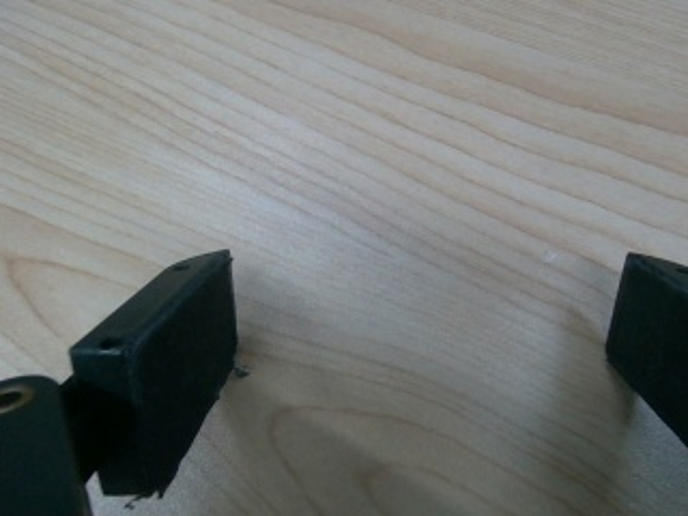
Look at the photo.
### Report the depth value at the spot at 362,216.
118 millimeters

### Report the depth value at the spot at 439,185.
121 millimeters

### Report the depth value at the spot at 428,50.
143 millimeters

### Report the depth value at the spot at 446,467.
91 millimeters

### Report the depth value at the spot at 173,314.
71 millimeters

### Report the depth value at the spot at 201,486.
93 millimeters

